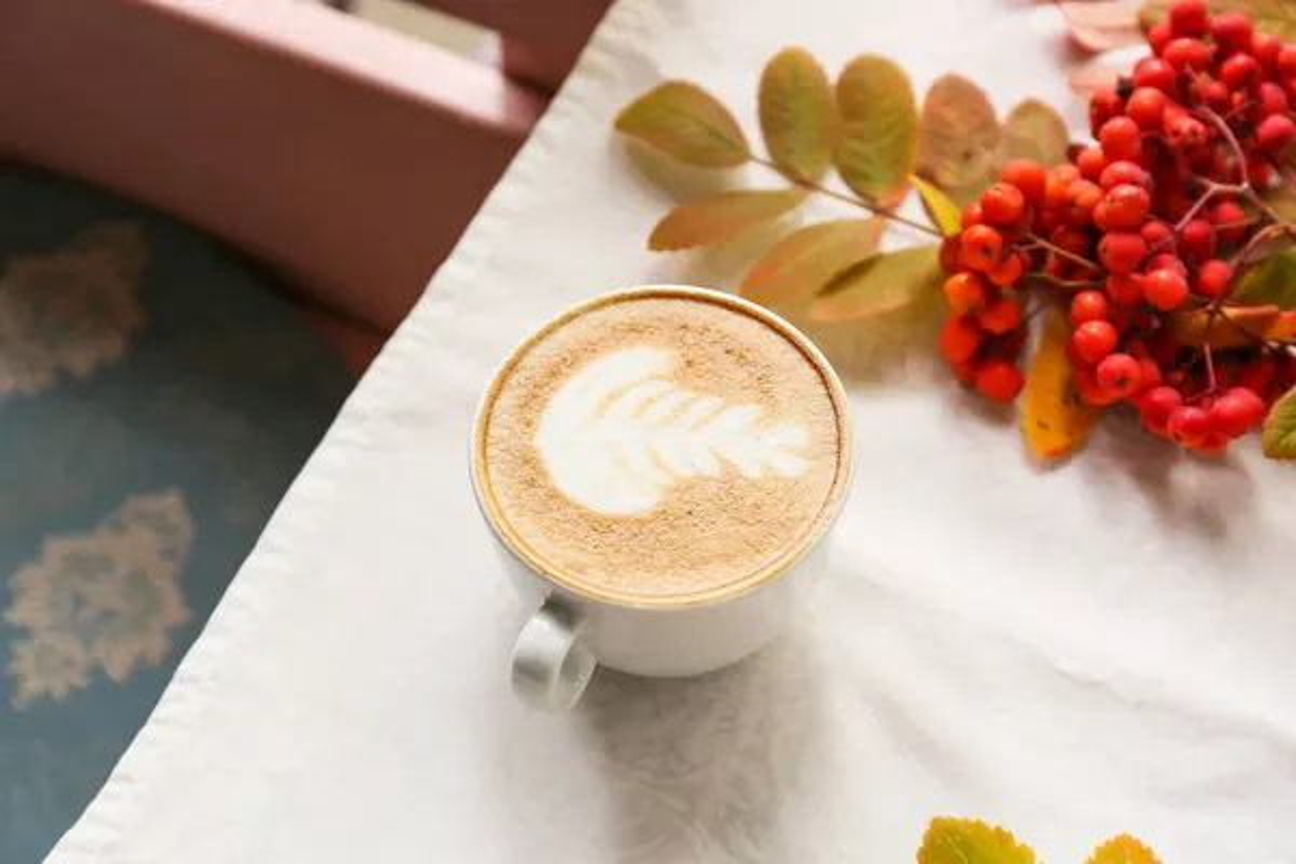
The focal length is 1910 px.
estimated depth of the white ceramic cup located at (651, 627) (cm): 43.3
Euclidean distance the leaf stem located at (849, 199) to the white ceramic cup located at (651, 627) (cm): 17.3
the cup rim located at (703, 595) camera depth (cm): 42.8
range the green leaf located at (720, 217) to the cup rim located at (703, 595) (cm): 15.2
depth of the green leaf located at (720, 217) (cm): 54.5
